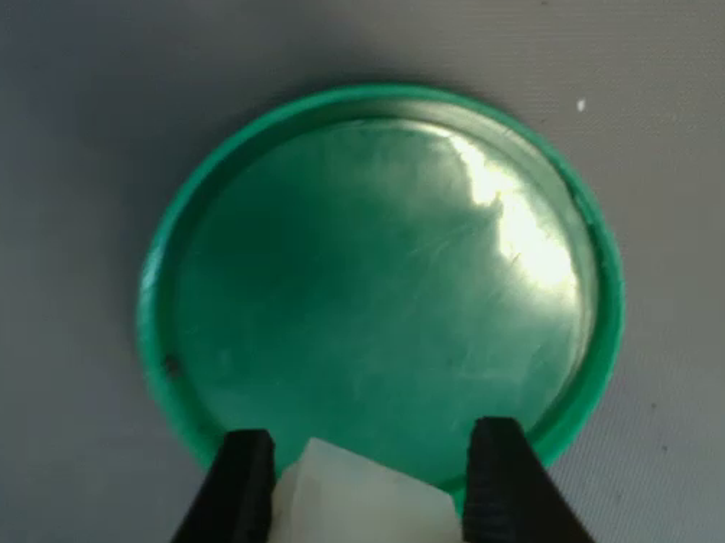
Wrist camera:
| the white terminal @ (x=364, y=532) z distance from camera | 10 centimeters |
| camera-to-spot at pixel (x=308, y=41) distance | 14 centimeters |
| the green lid @ (x=379, y=285) to the white terminal @ (x=364, y=532) dist | 6 centimeters |
| range the spot at pixel (x=308, y=41) to the spot at pixel (x=669, y=247) | 8 centimeters |
